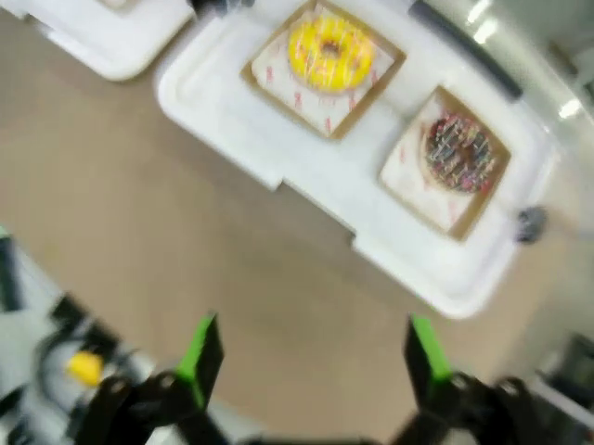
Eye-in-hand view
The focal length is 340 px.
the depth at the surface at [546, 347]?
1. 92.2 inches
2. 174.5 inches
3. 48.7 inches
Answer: 3
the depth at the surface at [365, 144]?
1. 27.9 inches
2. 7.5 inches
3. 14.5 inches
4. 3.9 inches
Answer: 3
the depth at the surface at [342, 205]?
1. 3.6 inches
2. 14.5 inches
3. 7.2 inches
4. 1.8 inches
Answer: 2
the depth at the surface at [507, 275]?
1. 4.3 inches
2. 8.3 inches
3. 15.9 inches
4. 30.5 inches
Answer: 3
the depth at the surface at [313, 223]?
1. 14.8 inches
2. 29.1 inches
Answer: 1
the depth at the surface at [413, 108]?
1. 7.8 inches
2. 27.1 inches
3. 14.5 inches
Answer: 3
